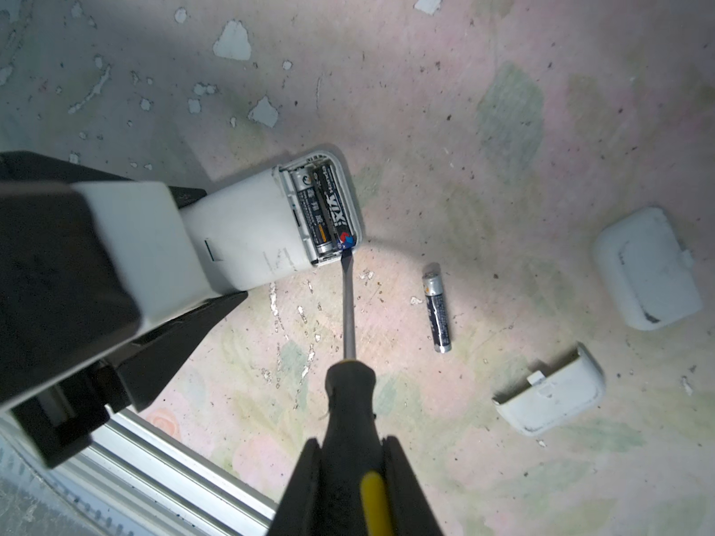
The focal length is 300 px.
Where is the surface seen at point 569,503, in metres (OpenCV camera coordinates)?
(0.134, 0.141, 0.190)

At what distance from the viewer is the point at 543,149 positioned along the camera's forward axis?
15.4 centimetres

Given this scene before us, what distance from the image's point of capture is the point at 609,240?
0.500 feet

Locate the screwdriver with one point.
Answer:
(348,306)

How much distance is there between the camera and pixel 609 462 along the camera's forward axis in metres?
0.181

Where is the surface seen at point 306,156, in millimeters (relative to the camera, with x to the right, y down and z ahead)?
(-27, -55, 163)

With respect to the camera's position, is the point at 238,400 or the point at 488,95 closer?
the point at 488,95

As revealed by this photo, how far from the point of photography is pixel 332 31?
15.6cm

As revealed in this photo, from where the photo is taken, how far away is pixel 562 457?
0.185 m

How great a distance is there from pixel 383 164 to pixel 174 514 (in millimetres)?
304

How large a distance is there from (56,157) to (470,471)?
326 mm

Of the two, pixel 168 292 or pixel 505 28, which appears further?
pixel 505 28

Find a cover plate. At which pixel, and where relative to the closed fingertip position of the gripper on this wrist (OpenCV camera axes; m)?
(550, 401), offset (0.110, 0.015, 0.076)

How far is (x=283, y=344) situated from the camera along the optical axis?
7.65 inches

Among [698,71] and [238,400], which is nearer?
[698,71]

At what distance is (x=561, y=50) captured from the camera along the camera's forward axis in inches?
5.74

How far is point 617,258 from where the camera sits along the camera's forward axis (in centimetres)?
15.1

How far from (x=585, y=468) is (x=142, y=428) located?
31.0 cm

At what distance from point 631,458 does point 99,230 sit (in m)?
0.269
